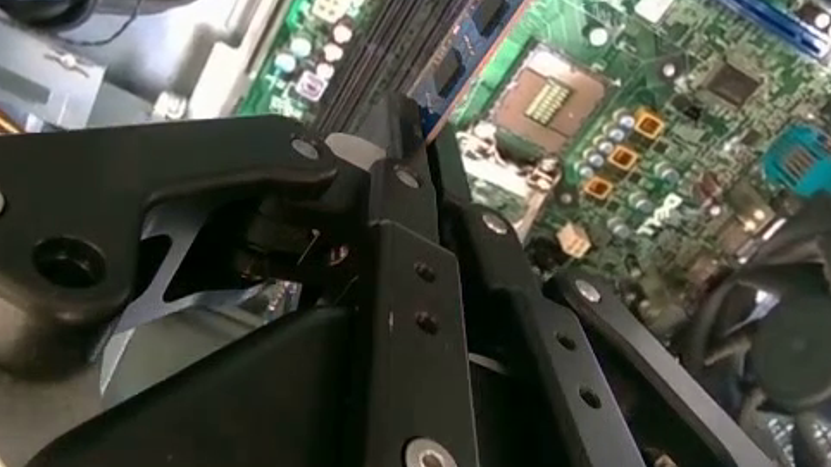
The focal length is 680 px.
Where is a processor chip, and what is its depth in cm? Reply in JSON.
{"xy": [549, 100], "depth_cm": 30.0}
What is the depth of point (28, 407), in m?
0.06
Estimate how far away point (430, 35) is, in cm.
28.1
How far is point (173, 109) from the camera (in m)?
0.30
